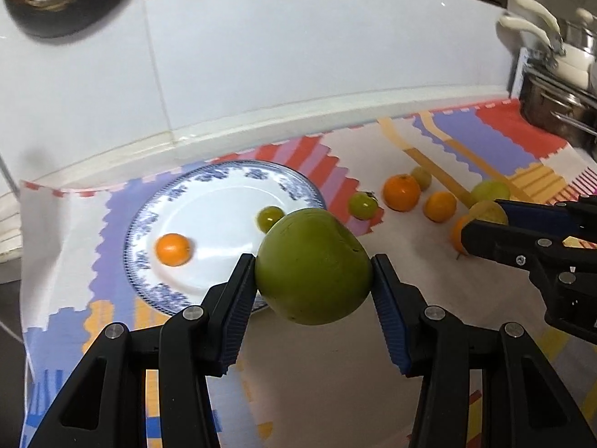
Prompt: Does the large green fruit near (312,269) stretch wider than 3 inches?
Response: no

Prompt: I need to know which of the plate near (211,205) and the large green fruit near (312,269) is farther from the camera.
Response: plate

